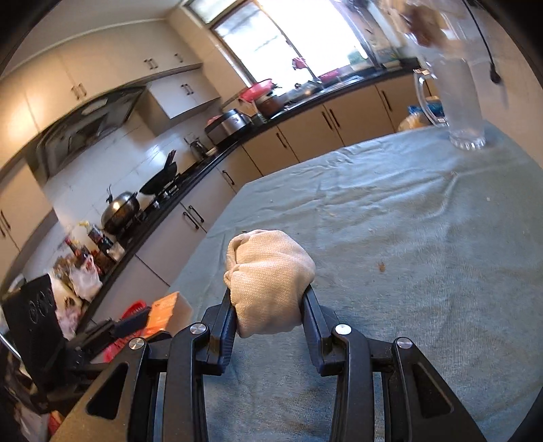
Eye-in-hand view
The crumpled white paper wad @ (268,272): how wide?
1.9in
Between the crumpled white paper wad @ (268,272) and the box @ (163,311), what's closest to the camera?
The crumpled white paper wad
